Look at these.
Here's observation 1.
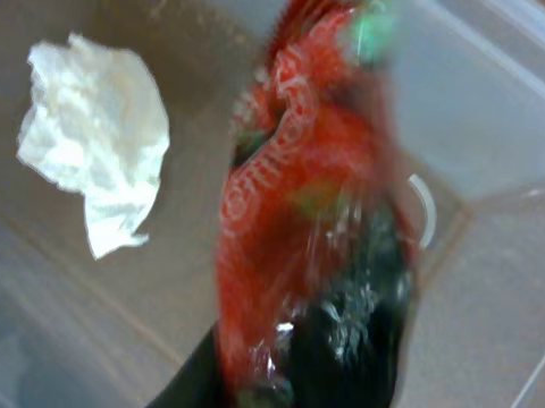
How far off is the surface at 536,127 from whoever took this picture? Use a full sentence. From where the picture was taken, the surface at 536,127 is about 13.4 cm away.
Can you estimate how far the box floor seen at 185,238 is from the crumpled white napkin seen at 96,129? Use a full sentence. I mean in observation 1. Measured in 3D, the distance from the crumpled white napkin seen at 96,129 to the box floor seen at 185,238 is 6.7 cm.
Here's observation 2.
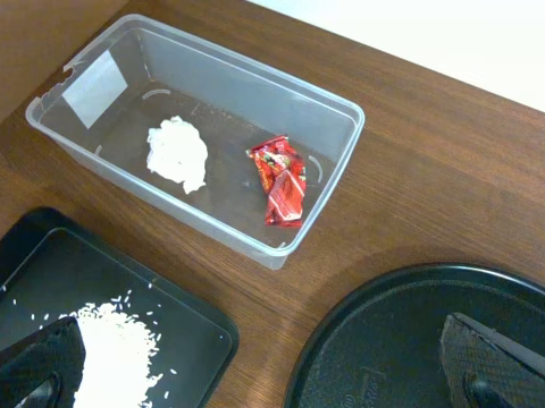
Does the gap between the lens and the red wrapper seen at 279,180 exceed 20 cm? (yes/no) yes
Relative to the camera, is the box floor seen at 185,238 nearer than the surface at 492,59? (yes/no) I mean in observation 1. no
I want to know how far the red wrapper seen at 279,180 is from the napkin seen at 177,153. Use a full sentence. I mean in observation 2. distance from the red wrapper seen at 279,180 to the napkin seen at 177,153 is roughly 12.4 cm
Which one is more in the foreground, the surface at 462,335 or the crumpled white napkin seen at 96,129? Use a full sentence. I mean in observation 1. From the camera's viewpoint, the closer of the surface at 462,335 and the crumpled white napkin seen at 96,129 is the crumpled white napkin seen at 96,129.
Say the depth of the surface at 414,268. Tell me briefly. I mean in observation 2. The depth at the surface at 414,268 is 39.2 cm.
